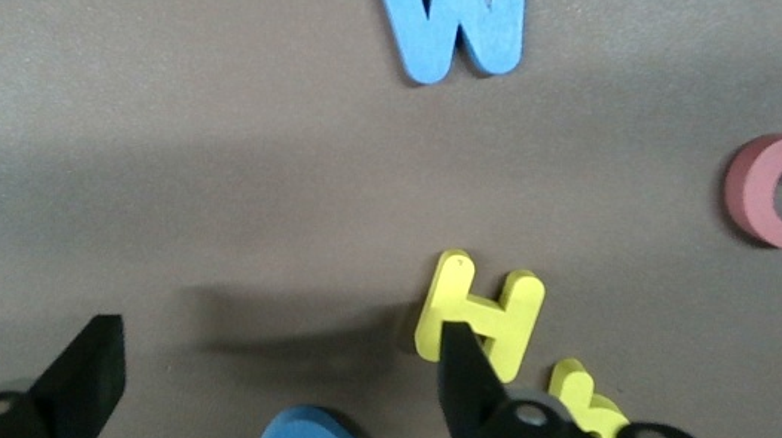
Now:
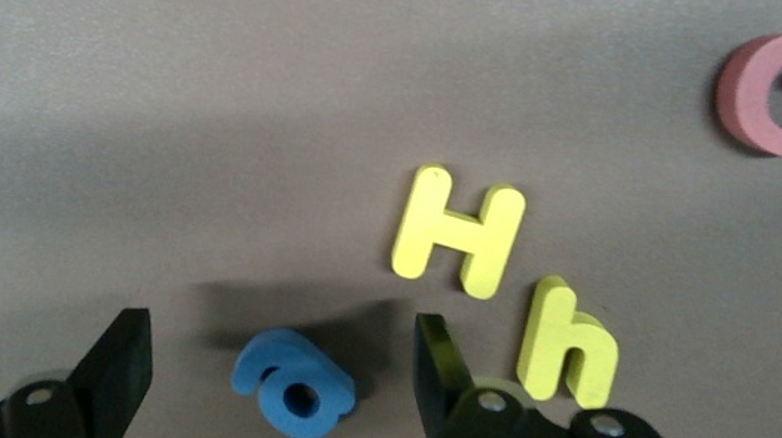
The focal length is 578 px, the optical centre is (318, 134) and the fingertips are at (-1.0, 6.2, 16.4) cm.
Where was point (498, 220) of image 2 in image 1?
[519, 306]
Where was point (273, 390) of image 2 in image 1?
out of view
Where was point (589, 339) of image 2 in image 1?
[606, 422]
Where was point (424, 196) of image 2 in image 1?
[448, 281]
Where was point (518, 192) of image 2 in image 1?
[537, 278]
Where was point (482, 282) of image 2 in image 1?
[503, 365]
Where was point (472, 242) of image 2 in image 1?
[493, 327]
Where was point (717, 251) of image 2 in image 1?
[727, 337]
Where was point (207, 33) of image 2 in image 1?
[235, 111]
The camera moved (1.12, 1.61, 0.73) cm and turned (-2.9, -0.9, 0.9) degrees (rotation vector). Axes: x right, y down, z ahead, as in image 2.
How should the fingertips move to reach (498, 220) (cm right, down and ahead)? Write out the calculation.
Match in image 1: (519, 306)
Lens distortion: small
With the camera's turn undone = (519, 306) rotated by (2.9, 0.9, -0.9) degrees = (529, 272)
Shift in y = 272 - 220 = 52 px
Pixels from centre = 272 - 134 = 138 px
Depth = (focal length * move down - pixels from centre * move ahead) / shift = (578 * 1.61 - 138 * 0.73) / 52 = (930.58 - 100.74) / 52 = 829.84 / 52 = 16.0 cm
Right of the camera = (x - centre x) * depth / focal length = (498 - 318) * 16.0 / 578 = 5.0 cm
Down from the camera = (y - centre y) * depth / focal length = (220 - 134) * 16.0 / 578 = 2.4 cm
Offset = (right, down, depth) - fingertips = (5.0, 2.4, 16.0) - (-1.0, 6.2, 16.4) = (6.0, -3.8, -0.4) cm
Would the fingertips close on that exact spot? no
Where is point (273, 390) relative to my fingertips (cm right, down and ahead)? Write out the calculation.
Match in image 1: out of view, so can't triangulate
Depth by eye ≈ 16.4 cm
Right of the camera = (x - centre x) * depth / focal length = (273 - 318) * 16.4 / 578 = -1.3 cm
Down from the camera = (y - centre y) * depth / focal length = (390 - 134) * 16.4 / 578 = 7.3 cm
Offset = (right, down, depth) - fingertips = (-1.3, 7.3, 16.4) - (-1.0, 6.2, 16.4) = (-0.3, 1.1, 0.0) cm
Would the fingertips close on that exact spot? maybe
